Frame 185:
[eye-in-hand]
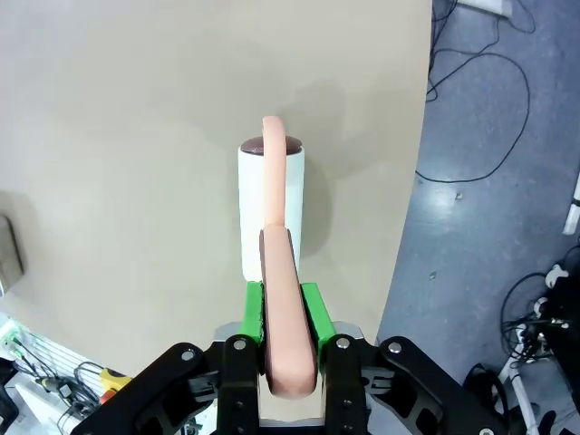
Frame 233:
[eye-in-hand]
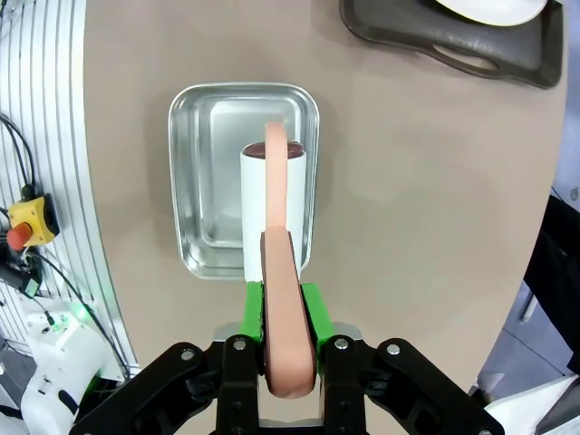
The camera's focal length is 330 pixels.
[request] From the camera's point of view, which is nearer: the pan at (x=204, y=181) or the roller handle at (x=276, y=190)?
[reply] When the pan at (x=204, y=181) and the roller handle at (x=276, y=190) are compared by distance to the camera, the closer is the roller handle.
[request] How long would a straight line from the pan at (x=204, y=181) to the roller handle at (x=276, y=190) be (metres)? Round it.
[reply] As the crow flies, the pan at (x=204, y=181) to the roller handle at (x=276, y=190) is 0.17 m.
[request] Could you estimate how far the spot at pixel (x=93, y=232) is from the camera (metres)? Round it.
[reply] From the viewpoint of this photo, the spot at pixel (x=93, y=232) is 0.51 m away.
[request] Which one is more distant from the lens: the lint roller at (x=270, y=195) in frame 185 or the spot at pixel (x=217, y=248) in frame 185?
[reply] Comparing the lint roller at (x=270, y=195) in frame 185 with the spot at pixel (x=217, y=248) in frame 185, the object at greater depth is the spot at pixel (x=217, y=248) in frame 185.
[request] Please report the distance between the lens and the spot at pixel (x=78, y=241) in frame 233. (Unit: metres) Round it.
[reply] From where the picture was taken, the spot at pixel (x=78, y=241) in frame 233 is about 0.52 m away.
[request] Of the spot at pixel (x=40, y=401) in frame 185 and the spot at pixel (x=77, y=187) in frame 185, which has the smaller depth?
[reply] In the depth comparison of the spot at pixel (x=40, y=401) in frame 185 and the spot at pixel (x=77, y=187) in frame 185, the closer one is the spot at pixel (x=77, y=187) in frame 185.
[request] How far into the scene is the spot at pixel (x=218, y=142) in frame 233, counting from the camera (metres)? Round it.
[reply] The camera sees the spot at pixel (x=218, y=142) in frame 233 at a depth of 0.32 m.
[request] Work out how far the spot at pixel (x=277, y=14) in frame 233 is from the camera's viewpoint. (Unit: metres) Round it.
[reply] The spot at pixel (x=277, y=14) in frame 233 appears at a camera distance of 0.27 m.
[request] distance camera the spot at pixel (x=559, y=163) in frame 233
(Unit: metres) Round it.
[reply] The camera depth at the spot at pixel (x=559, y=163) in frame 233 is 1.18 m.
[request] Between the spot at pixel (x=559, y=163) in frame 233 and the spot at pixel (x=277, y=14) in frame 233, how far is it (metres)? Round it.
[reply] Straight-line distance, the spot at pixel (x=277, y=14) in frame 233 to the spot at pixel (x=559, y=163) in frame 233: 1.58 m.
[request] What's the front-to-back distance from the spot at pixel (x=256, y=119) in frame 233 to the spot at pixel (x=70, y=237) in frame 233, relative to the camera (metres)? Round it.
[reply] The depth of the spot at pixel (x=70, y=237) in frame 233 exceeds that of the spot at pixel (x=256, y=119) in frame 233 by 0.20 m.
